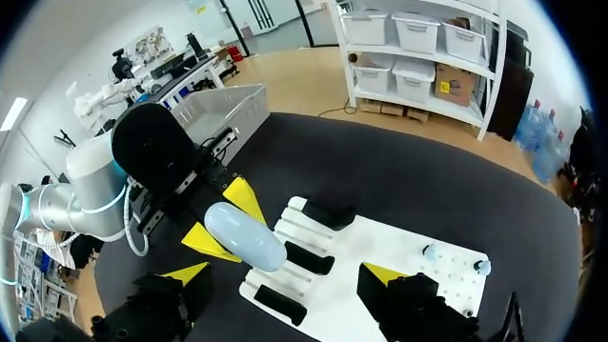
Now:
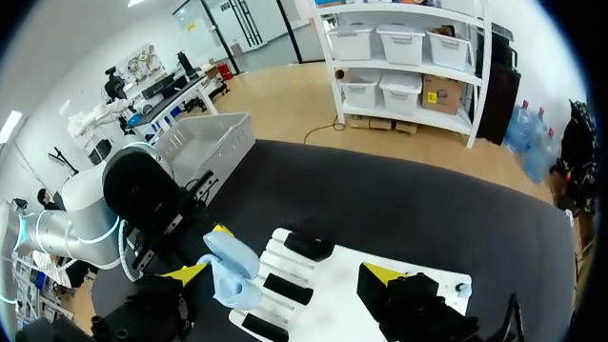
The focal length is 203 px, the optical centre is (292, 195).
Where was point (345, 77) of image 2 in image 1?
[358, 61]
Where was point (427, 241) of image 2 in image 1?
[445, 217]
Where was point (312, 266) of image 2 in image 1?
[330, 235]
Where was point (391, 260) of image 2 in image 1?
[411, 233]
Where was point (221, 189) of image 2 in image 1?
[235, 157]
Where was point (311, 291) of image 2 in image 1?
[332, 259]
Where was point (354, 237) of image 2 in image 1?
[373, 209]
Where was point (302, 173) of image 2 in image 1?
[319, 145]
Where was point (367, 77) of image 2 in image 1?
[380, 62]
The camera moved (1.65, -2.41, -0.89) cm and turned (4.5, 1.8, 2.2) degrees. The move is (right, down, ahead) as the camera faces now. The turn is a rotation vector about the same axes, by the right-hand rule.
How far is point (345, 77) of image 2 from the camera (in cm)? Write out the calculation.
Same point in image 1: (358, 61)
Lens distortion: too large to triangulate
Depth ~ 127.9 cm
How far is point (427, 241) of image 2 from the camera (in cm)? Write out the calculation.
Same point in image 1: (445, 217)
Lens distortion: too large to triangulate
Depth ~ 22.6 cm
